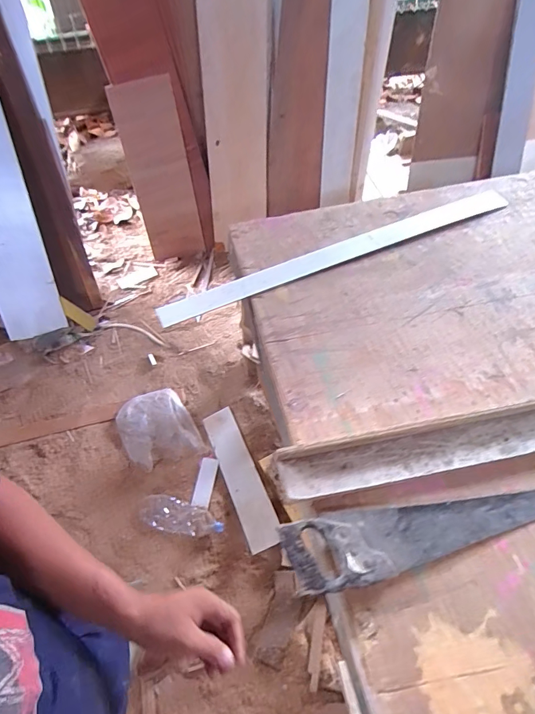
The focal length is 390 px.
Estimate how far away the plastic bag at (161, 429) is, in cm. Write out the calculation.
Opposite edges: (121, 443), (193, 419)
Real span ≈ 31.6 cm
Span in the image = √((193 - 121)² + (443 - 419)²) = 76 px
Depth = focal length · real span / span in the image = 390 · 31.6 / 76 = 162.2 cm
